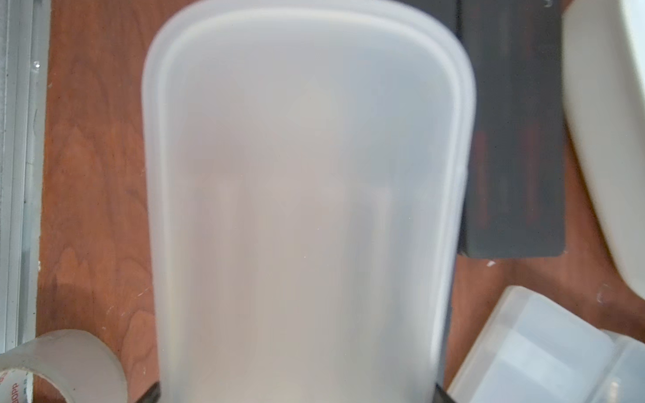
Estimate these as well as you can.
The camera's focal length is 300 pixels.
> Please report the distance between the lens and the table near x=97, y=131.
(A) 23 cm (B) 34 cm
A
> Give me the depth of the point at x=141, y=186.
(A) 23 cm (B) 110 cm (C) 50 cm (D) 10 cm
A
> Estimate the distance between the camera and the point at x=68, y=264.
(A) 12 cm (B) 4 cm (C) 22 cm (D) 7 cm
C
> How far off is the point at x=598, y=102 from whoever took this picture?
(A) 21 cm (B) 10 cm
A
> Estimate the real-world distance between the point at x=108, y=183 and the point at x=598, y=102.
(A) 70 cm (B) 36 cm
B
